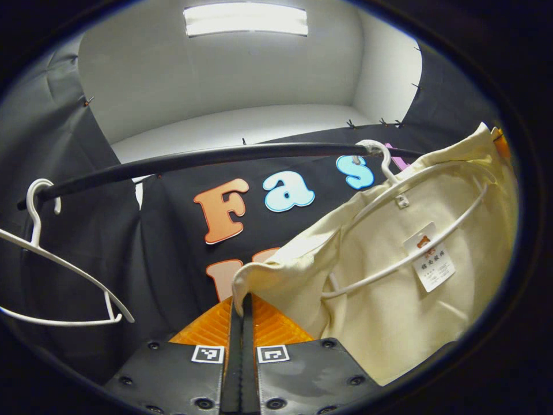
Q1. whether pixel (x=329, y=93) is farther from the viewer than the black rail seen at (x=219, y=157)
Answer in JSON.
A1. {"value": true}

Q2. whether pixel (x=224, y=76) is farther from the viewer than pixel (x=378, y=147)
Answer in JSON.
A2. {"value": true}

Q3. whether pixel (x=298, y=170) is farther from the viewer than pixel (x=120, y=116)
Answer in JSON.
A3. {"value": false}

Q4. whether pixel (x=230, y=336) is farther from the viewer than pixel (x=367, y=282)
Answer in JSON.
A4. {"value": false}

